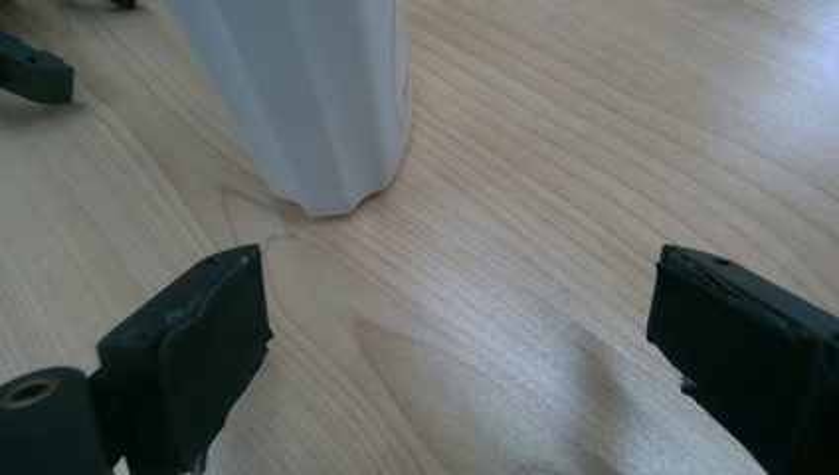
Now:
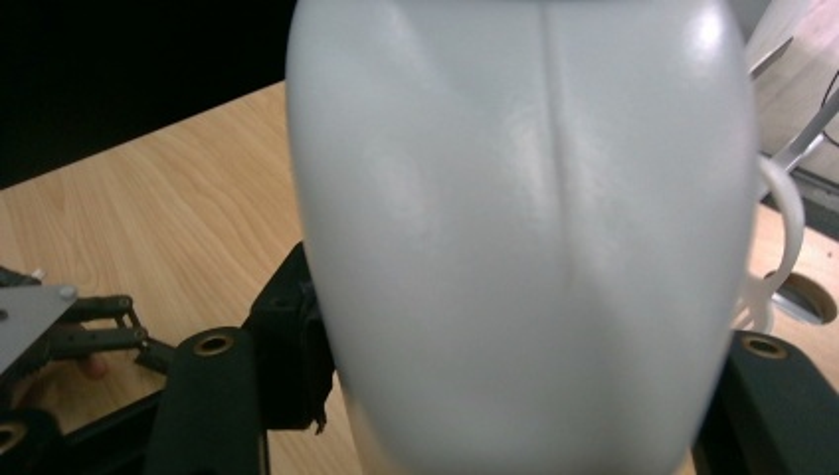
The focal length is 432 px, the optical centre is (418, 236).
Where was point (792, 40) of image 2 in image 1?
out of view
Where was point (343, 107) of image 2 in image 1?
out of view
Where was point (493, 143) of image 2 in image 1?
out of view
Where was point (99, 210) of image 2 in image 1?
out of view
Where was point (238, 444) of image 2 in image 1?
on the gripper
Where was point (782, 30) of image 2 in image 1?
out of view
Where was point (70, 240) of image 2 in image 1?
out of view
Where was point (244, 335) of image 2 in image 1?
on the gripper
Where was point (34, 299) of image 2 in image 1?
out of view
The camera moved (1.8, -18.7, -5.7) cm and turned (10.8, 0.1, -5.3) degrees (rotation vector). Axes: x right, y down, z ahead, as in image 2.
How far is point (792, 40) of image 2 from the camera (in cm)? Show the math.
Same point in image 1: out of view, so can't triangulate
Depth ≈ 181.8 cm
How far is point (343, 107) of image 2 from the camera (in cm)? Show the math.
Same point in image 1: out of view, so can't triangulate
Depth ≈ 5.7 cm
